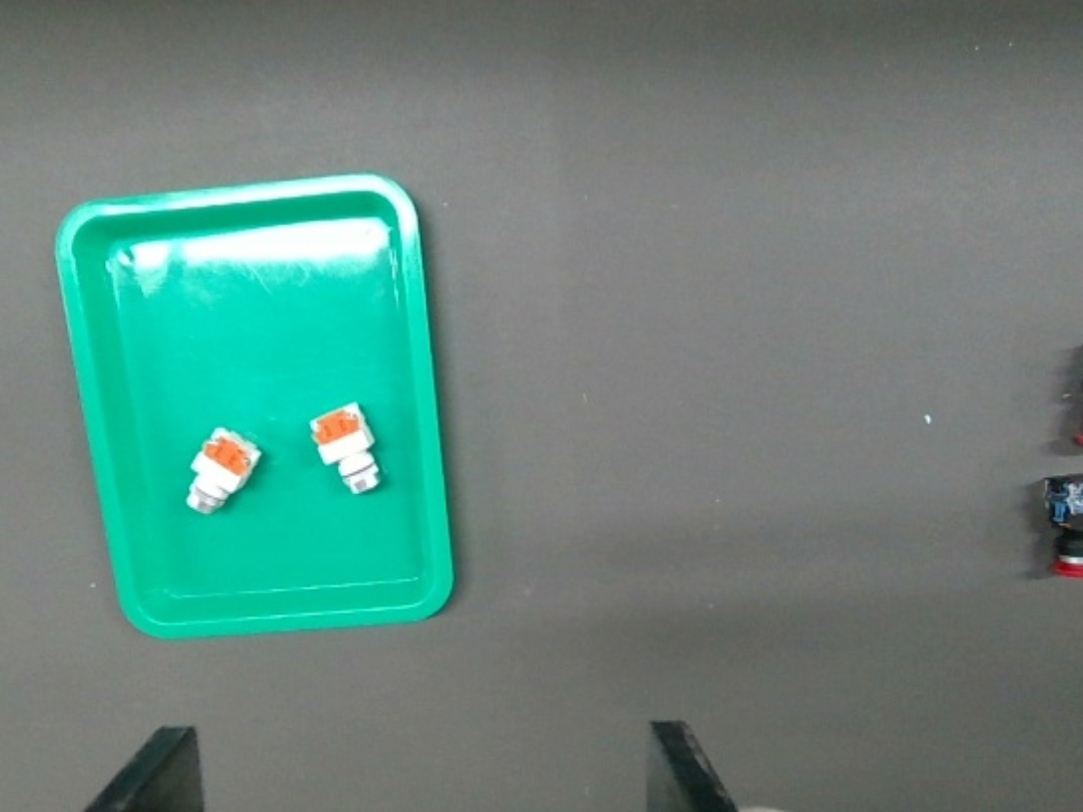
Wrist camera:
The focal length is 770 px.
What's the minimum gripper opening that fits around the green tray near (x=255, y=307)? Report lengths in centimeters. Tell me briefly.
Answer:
Maybe 26.6 centimetres.
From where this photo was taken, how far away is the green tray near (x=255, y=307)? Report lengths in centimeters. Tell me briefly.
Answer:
I'd say 58.5 centimetres.
